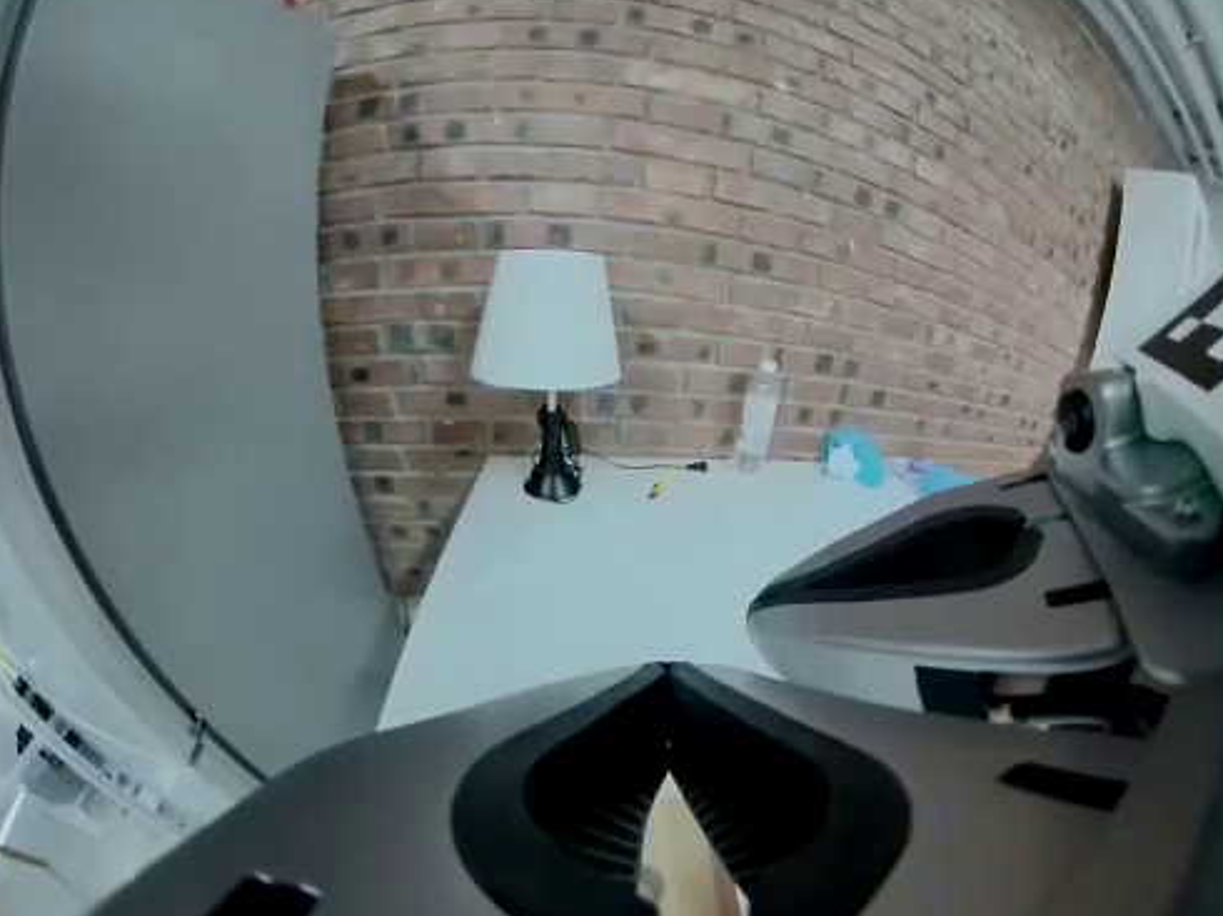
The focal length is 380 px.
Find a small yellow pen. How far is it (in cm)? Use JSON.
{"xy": [655, 490], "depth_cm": 65.2}
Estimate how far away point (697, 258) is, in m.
0.614
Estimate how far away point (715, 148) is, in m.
0.523
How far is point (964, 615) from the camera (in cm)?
7.0
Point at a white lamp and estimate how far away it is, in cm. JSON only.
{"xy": [547, 358], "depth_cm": 44.8}
